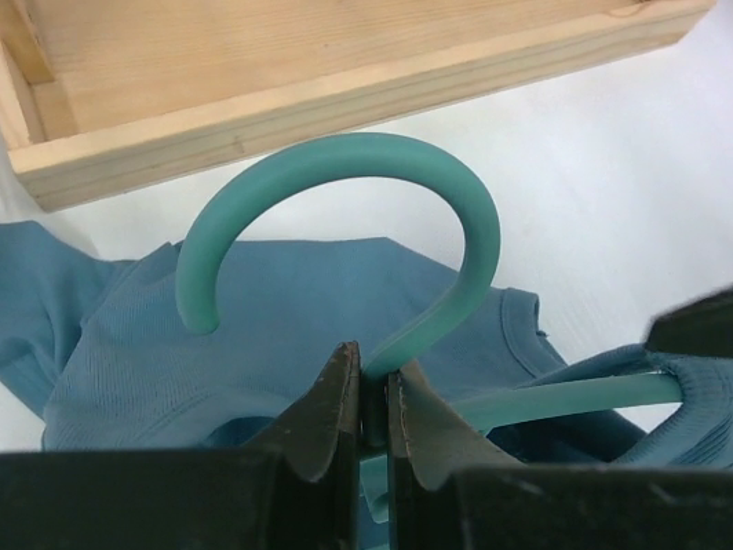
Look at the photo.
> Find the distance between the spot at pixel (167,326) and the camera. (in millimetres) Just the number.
302
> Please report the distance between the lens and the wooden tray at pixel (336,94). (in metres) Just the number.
0.362
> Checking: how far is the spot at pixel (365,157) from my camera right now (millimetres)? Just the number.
81
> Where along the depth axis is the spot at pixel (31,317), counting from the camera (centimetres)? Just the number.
30.0
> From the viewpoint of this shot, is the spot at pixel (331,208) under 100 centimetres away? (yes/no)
Yes
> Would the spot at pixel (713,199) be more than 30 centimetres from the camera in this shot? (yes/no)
Yes
